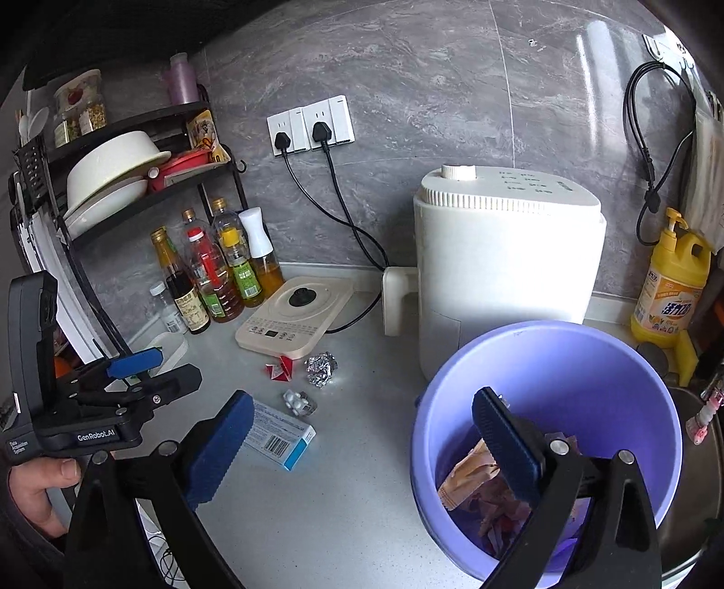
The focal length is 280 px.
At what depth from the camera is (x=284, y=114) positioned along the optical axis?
0.41 meters

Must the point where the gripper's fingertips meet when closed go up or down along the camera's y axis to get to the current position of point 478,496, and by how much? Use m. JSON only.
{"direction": "down", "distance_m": 0.110}

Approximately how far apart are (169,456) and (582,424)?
0.30 m

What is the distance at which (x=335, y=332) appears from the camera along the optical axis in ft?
1.59

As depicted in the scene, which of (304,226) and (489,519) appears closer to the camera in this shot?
(489,519)

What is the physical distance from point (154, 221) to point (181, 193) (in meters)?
0.10

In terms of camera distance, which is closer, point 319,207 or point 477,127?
point 477,127

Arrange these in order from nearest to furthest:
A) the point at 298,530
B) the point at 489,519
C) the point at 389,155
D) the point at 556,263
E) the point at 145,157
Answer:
the point at 489,519 < the point at 556,263 < the point at 298,530 < the point at 145,157 < the point at 389,155

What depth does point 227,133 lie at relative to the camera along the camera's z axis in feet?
1.56

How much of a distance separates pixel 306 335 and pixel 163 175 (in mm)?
393

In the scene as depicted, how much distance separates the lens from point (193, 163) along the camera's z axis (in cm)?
41.1

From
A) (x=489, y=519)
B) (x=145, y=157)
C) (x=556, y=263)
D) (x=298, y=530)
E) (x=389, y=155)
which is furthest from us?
(x=389, y=155)

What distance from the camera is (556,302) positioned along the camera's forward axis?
205mm

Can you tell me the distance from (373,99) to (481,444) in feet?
1.56

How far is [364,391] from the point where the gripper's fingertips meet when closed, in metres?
0.25

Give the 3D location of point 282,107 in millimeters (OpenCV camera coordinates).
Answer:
(-150, -382, 405)

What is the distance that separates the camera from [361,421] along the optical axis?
1.095 feet

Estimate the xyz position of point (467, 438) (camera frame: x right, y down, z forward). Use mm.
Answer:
(99, 120, 228)

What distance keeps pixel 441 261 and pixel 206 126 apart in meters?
0.59

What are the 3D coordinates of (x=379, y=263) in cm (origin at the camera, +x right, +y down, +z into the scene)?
(3.5, -9.3, 53.9)

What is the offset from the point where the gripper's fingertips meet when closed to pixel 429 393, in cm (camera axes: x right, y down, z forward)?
(4.1, 1.6, 3.7)

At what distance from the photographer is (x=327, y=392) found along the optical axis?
1.247ft

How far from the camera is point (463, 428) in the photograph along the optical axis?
21.7 cm

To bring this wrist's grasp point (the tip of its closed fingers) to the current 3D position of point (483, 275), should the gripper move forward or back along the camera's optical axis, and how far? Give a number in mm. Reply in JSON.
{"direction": "forward", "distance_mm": 91}

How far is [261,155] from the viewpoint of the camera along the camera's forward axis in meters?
0.48

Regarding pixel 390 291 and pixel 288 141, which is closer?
pixel 390 291

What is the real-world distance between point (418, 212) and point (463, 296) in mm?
86
